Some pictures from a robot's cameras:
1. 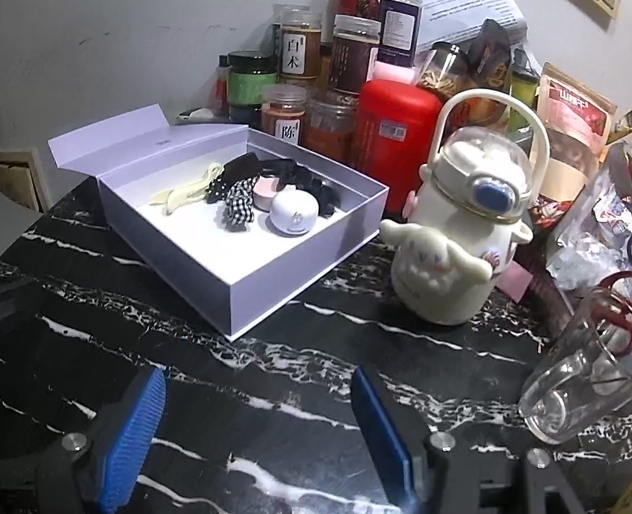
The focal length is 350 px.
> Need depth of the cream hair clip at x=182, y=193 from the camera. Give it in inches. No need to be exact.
15 in
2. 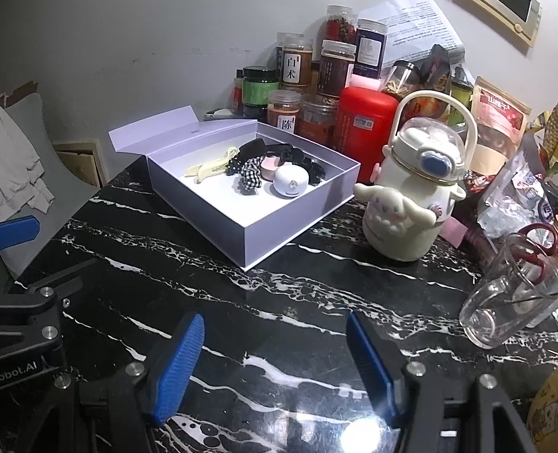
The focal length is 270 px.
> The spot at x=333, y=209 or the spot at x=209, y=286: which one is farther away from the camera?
the spot at x=333, y=209
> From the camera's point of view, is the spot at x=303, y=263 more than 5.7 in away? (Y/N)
Y
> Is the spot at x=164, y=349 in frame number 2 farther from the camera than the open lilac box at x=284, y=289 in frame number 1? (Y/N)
N
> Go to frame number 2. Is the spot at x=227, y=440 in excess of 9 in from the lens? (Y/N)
N
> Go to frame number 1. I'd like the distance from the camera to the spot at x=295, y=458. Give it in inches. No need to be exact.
8 in
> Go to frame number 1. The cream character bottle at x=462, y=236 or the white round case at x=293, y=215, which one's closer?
the cream character bottle
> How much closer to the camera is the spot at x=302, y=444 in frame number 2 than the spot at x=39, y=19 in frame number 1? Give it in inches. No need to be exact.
13 in
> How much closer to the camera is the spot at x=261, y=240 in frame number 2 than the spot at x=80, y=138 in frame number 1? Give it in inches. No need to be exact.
8 in
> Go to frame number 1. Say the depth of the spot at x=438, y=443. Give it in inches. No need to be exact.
3 in
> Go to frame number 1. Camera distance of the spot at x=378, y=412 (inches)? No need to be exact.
4 in
